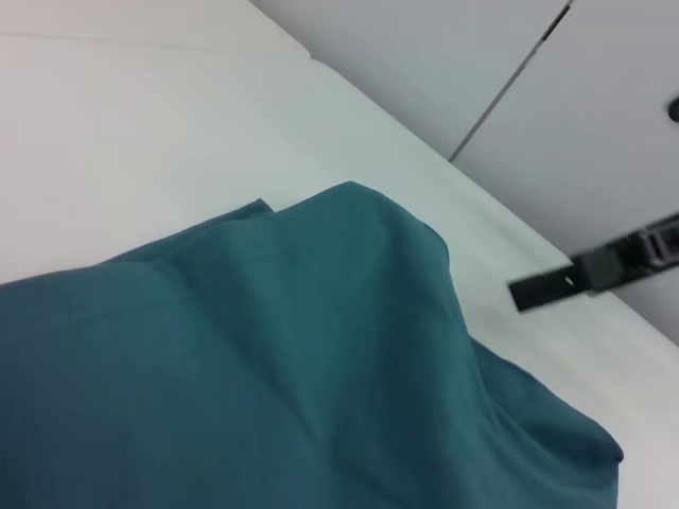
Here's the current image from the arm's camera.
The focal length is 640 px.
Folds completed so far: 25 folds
Q: How do the shirt at (265,371) and the point at (404,134) compare, which is closer to the camera?
A: the shirt at (265,371)
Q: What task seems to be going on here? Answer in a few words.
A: Handling or folding cloth
Q: What's the depth to the point at (148,209)?
A: roughly 34.3 cm
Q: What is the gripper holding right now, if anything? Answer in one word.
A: Nothing
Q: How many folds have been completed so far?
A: 25 folds have been completed so far.
Q: Which would the camera see as farther away: the point at (121,454) or the point at (106,158)?
A: the point at (106,158)
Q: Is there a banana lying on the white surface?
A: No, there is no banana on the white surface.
Q: The point at (148,209) to the point at (404,134), how far?
A: roughly 44.3 cm
